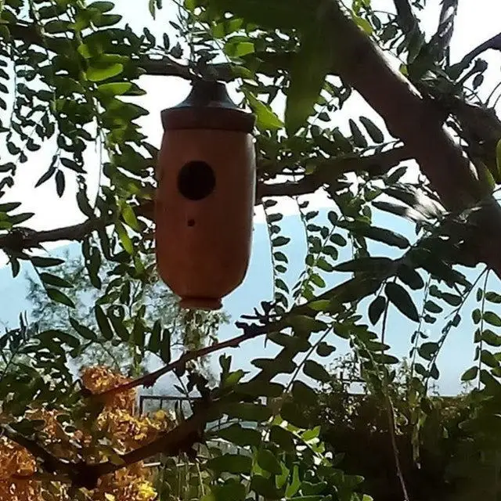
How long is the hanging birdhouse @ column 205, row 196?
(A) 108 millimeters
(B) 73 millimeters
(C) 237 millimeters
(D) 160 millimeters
(D) 160 millimeters
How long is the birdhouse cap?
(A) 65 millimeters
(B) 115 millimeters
(A) 65 millimeters
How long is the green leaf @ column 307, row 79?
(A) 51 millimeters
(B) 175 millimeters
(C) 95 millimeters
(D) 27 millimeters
(A) 51 millimeters
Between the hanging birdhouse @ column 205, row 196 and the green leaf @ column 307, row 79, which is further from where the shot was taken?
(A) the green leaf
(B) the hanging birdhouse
(B) the hanging birdhouse
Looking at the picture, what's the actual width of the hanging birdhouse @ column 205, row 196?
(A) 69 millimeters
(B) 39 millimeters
(A) 69 millimeters
